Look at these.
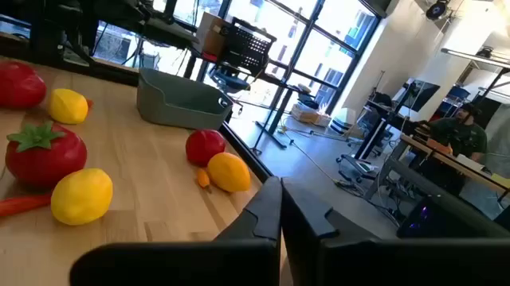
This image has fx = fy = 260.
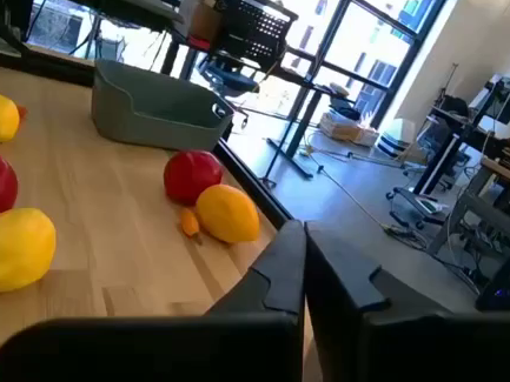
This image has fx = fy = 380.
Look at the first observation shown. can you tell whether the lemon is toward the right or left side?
left
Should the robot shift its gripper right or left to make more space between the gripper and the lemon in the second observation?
right
